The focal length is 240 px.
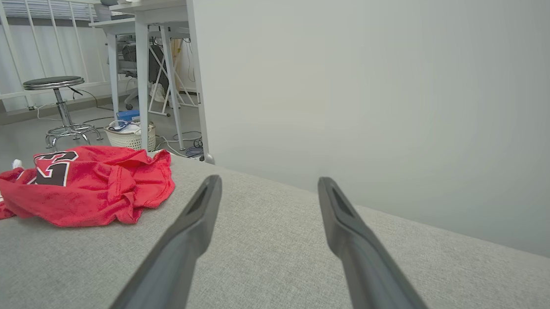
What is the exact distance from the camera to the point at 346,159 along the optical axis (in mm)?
604

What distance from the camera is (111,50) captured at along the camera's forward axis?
60.58 inches

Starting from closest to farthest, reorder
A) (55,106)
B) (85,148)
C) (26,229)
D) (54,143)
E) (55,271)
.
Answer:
(55,271) → (26,229) → (85,148) → (54,143) → (55,106)

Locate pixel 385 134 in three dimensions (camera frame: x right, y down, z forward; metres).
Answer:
(0.240, -0.042, 0.540)

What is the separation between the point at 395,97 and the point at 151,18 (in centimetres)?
96.9

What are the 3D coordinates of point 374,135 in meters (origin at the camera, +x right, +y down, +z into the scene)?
(0.221, -0.041, 0.552)

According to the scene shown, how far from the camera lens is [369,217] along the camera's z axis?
1.183 feet

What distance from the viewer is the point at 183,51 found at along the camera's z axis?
2.789 m

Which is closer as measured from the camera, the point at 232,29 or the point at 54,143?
the point at 232,29

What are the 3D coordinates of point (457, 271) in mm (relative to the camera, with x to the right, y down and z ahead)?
(199, 128, 264)

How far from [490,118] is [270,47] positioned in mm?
471

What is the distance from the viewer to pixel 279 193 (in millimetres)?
409

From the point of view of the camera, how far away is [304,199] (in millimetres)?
401

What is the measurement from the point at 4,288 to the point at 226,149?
617 millimetres

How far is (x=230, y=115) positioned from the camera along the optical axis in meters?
0.741

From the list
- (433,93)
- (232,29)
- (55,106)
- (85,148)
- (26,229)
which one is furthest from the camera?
(55,106)

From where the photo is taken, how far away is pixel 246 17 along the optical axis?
0.600 metres

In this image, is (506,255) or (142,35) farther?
(142,35)

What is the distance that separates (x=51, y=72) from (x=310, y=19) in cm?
299.8

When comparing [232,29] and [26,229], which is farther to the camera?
[232,29]

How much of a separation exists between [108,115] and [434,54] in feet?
8.965

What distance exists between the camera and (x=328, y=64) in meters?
0.545

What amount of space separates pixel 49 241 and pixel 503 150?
0.735 metres
